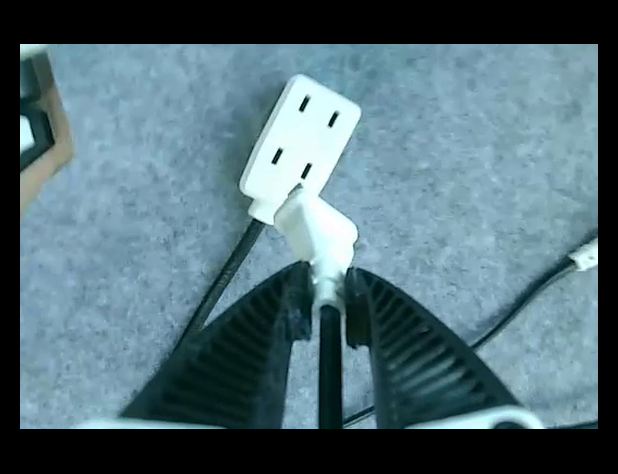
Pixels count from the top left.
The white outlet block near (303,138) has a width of 2.9 cm.
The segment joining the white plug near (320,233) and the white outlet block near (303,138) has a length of 5.4 cm.
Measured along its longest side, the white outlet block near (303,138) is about 5.5 cm.
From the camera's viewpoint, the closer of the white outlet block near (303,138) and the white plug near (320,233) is the white plug.
